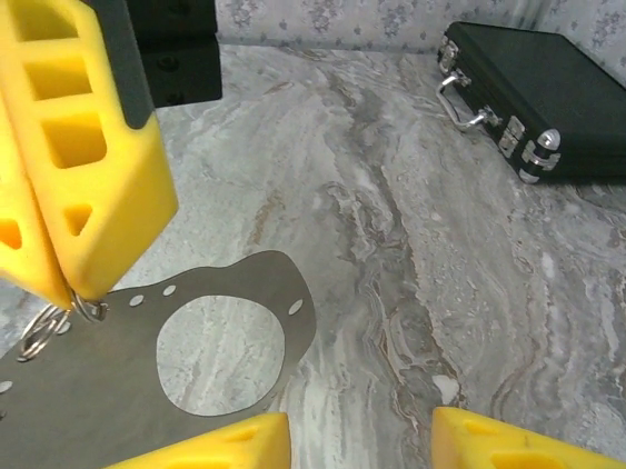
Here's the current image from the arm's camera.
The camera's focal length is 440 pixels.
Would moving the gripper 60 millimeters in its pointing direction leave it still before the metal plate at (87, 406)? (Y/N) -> Y
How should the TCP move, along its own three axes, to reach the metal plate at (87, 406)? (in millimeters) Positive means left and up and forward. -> 157, -107, 122
